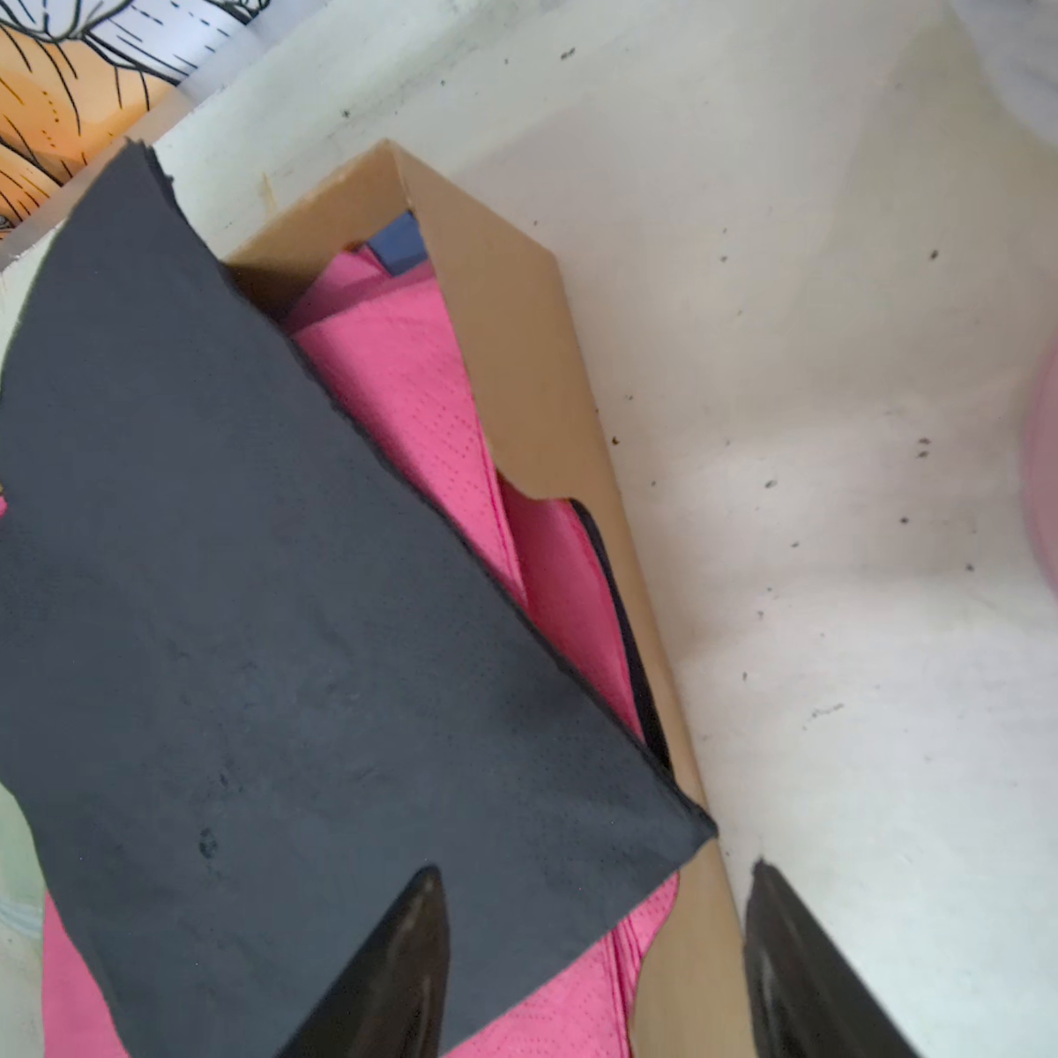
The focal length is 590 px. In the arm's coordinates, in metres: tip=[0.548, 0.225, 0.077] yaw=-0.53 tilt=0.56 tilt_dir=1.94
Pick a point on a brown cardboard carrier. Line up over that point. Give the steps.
Brown cardboard carrier: pixel (703, 953)
Where the gripper would land: (640, 834)
Offset right in the image ≈ 0.005 m
Offset up in the image ≈ -0.042 m
Image right, in the arm's axes = (cos(yaw), sin(yaw)) = (cos(-0.53), sin(-0.53)) = (0.863, -0.506)
Image up, in the arm's axes = (-sin(yaw), cos(yaw)) = (0.506, 0.863)
Move = offset right × image right + offset up × image up = 0.005 × (0.863, -0.506) + (-0.042) × (0.506, 0.863) = (-0.017, -0.039) m
New position = tip + move = (0.548, 0.225) + (-0.017, -0.039) = (0.531, 0.186) m
Length of the move = √((-0.017)² + (-0.039)²) = 0.043 m
Lined up to begin with (within 0.02 m)? 0.043 ≥ 0.02, so no
